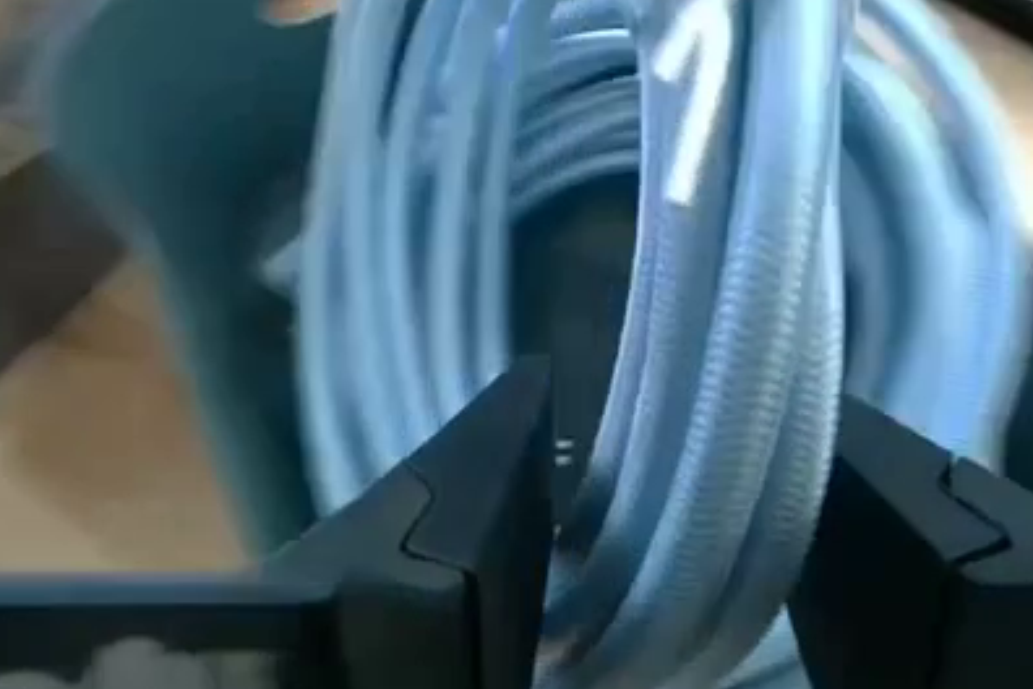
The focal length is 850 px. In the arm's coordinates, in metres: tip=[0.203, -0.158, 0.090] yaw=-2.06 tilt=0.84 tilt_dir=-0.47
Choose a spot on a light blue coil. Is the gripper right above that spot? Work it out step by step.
Light blue coil: at (700, 311)
Where the gripper would land: (671, 398)
Offset right in the image ≈ 0.000 m
Offset up in the image ≈ -0.004 m
Image right, in the arm's axes = (cos(yaw), sin(yaw)) = (cos(-2.06), sin(-2.06)) = (-0.470, -0.883)
Image up, in the arm's axes = (-sin(yaw), cos(yaw)) = (0.883, -0.470)
Move = offset right × image right + offset up × image up = 0.000 × (-0.470, -0.883) + (-0.004) × (0.883, -0.470) = (-0.004, 0.002) m
Target = tip + move = (0.203, -0.158) + (-0.004, 0.002) = (0.199, -0.156) m
Length of the move = √((-0.004)² + 0.002²) = 0.004 m
Lined up (within 0.02 m)? 0.004 < 0.02, so yes
